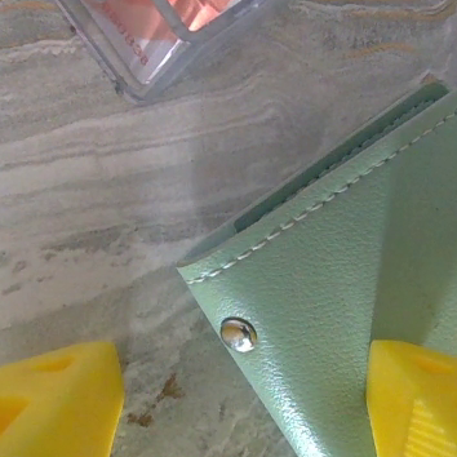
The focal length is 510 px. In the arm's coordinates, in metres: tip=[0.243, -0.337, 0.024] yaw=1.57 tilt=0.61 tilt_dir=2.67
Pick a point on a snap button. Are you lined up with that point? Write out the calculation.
Snap button: pixel (236, 333)
Where the gripper would land, going straight down: (240, 368)
Error right in the picture ≈ -0.002 m
Error up in the picture ≈ 0.007 m
Picture right, in the arm's axes = (cos(yaw), sin(yaw)) = (cos(1.57), sin(1.57)) = (0.001, 1.000)
Picture up, in the arm's axes = (-sin(yaw), cos(yaw)) = (-1.000, 0.001)
Move = error right · picture right + error up · picture up = -0.002 · (0.001, 1.000) + 0.007 · (-1.000, 0.001) = (-0.007, -0.002) m
New position = tip + move = (0.243, -0.337) + (-0.007, -0.002) = (0.236, -0.339) m
Distance to move = √((-0.007)² + (-0.002)²) = 0.007 m
Lined up (within 0.02 m)? 0.007 < 0.02, so yes
